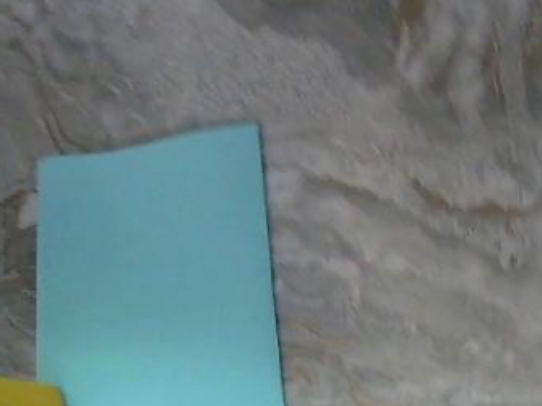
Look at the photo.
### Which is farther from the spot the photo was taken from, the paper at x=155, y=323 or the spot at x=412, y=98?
The paper at x=155, y=323.

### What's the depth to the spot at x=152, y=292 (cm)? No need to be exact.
27 centimeters.

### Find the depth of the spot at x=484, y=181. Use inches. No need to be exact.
8 inches.

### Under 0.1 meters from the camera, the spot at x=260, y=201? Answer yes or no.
No.

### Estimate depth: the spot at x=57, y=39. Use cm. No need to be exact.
32 centimeters.

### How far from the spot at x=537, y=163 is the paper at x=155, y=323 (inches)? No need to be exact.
6 inches.

